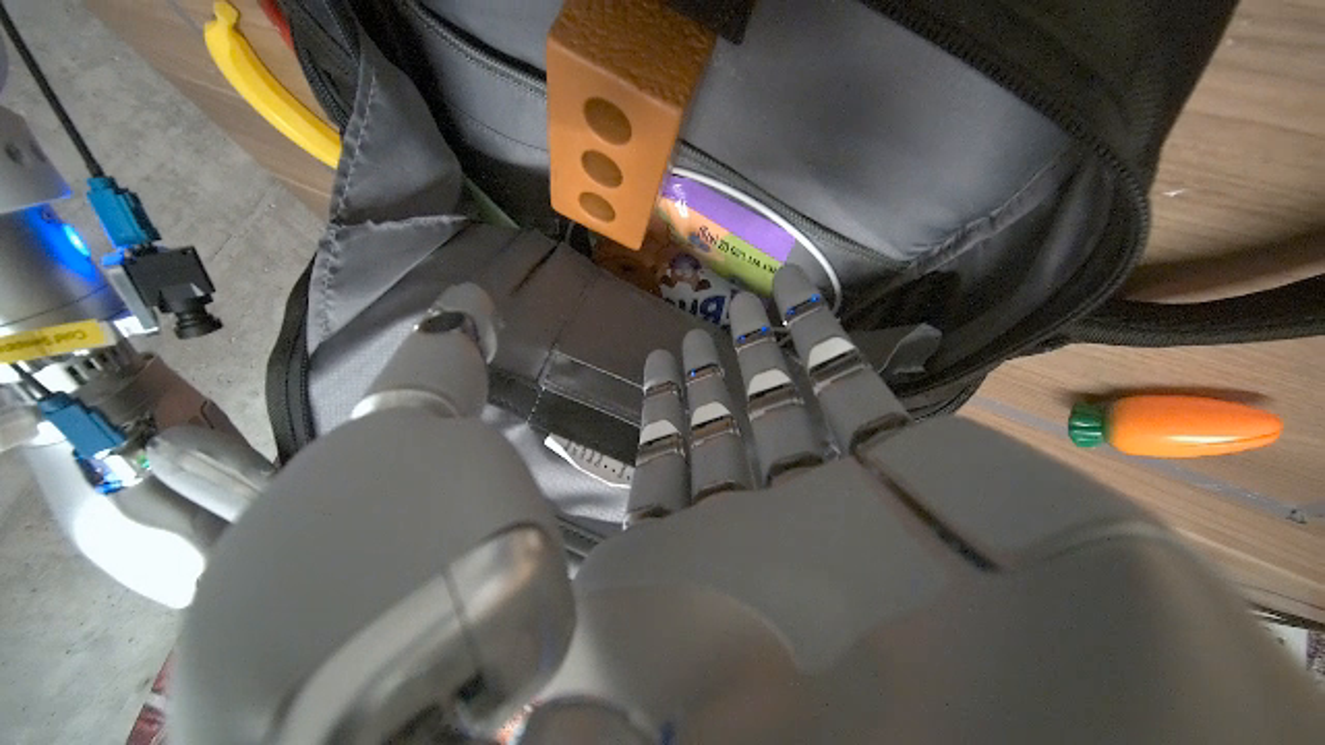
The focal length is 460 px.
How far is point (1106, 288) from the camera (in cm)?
11.6
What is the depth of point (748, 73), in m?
0.176
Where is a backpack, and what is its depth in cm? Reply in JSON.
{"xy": [936, 131], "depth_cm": 15.6}
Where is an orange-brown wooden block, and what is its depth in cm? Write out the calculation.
Position in the image: (628, 48)
Edge pixels: (547, 88), (677, 136)
Apparent size = sqrt((677 - 547)**2 + (136 - 88)**2) = 139 px
Actual size ~ 5.3 cm
Depth = focal length * actual size / apparent size = 460 * 5.3 / 139 = 17.5 cm
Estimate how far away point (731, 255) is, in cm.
26.6
